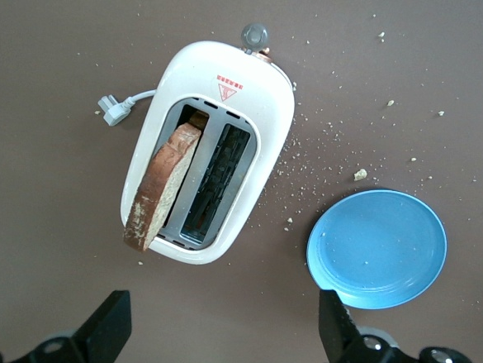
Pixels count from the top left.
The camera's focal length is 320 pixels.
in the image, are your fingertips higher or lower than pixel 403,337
higher
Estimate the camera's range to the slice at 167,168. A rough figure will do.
9in
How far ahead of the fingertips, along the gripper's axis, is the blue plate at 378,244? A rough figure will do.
12in
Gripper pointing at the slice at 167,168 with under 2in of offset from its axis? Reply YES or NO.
NO
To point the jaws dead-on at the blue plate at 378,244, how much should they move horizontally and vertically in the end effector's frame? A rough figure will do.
right 8in, then down 3in
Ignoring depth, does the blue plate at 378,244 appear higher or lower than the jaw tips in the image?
higher
